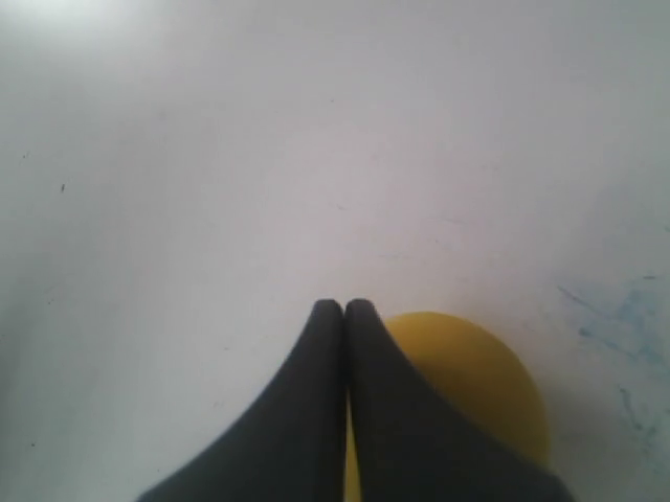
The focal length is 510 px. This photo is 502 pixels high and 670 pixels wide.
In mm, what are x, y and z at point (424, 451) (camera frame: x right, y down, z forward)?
(12, 30, 69)

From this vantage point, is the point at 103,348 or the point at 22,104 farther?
the point at 22,104

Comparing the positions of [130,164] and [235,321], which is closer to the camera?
[235,321]

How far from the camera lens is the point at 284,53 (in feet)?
0.703

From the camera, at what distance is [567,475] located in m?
0.148

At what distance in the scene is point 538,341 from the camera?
0.156 m

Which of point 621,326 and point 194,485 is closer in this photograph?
point 194,485

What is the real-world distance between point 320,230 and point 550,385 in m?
0.092

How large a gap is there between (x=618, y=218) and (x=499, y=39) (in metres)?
0.070

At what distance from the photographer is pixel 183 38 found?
0.792ft

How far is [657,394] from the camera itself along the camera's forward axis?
142 mm

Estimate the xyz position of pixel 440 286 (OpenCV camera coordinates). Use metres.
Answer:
(0.035, 0.019, 0.172)

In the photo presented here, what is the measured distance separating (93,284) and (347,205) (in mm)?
133

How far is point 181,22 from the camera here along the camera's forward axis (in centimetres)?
24.3

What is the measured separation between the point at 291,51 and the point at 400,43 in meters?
0.047

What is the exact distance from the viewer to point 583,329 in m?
0.152

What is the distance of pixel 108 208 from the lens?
247mm

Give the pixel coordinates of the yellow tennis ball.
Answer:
[477, 383]
